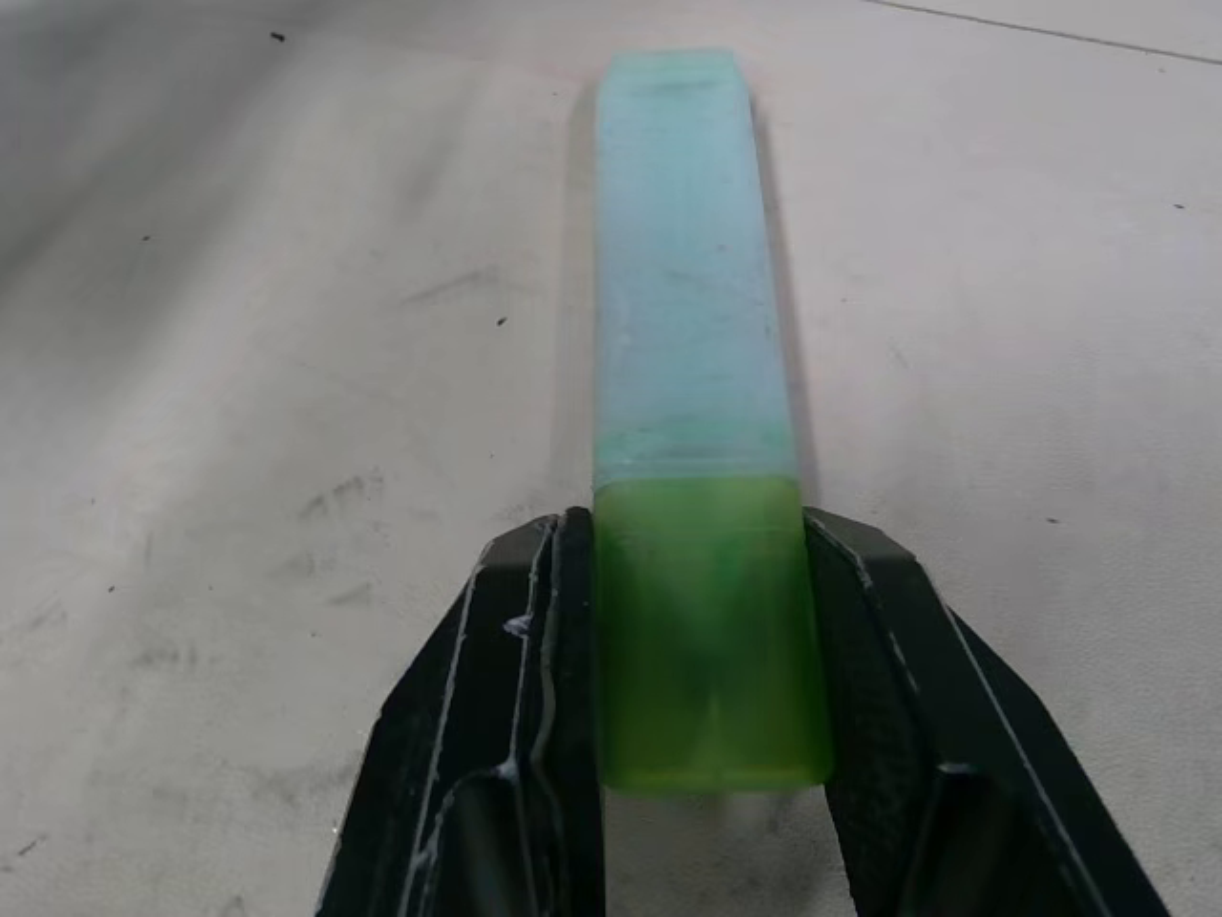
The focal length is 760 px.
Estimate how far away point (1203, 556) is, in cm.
10.4
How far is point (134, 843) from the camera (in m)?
0.092
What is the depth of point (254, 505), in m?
0.113
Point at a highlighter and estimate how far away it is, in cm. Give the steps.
Location: (692, 411)
Edge pixels: (596, 423), (791, 420)
Size in the image = sqrt((791 - 596)^2 + (423 - 420)^2) = 195 px
Physical size: about 2.5 cm
Distance = focal length * physical size / size in the image = 760 * 2.5 / 195 = 9.7 cm
